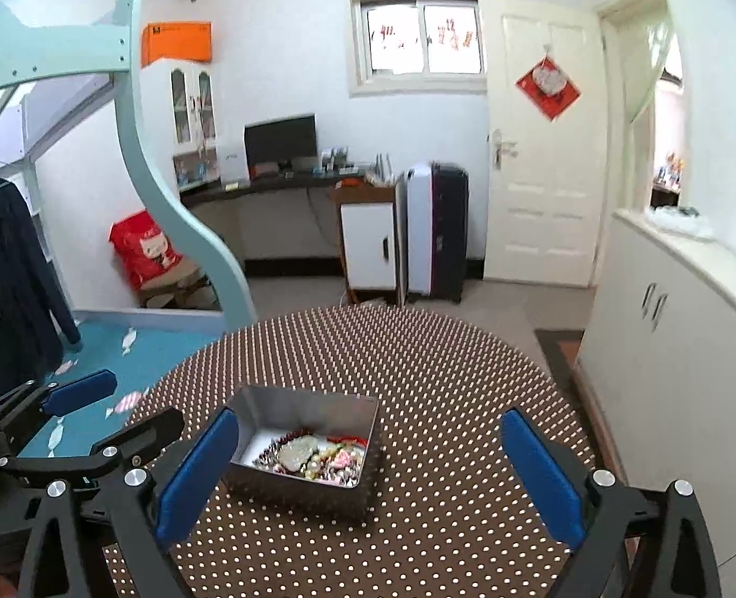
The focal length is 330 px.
Measured from the camera, the surface at (x=600, y=204) is 1.74m away.
In this image, the depth of the surface at (x=534, y=462) is roughly 0.08m.
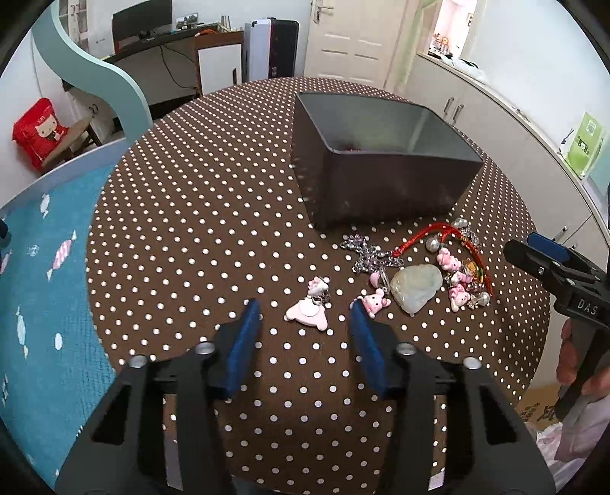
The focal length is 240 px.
Measured from the camera, the surface at (x=296, y=320) is 0.13m away.
In this image, the depth of the surface at (x=369, y=268) is roughly 0.15m.
